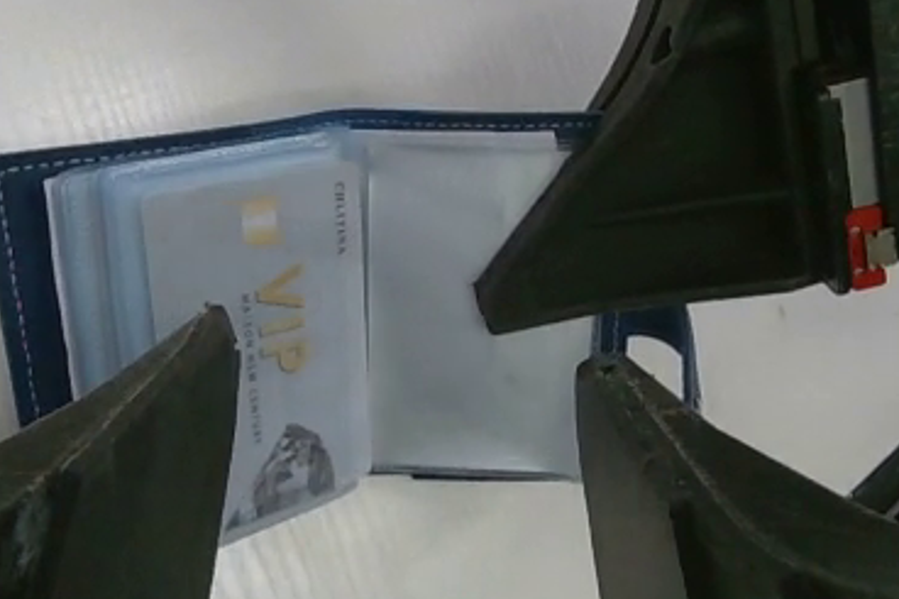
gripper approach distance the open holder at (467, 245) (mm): 73
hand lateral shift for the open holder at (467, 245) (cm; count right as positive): +1
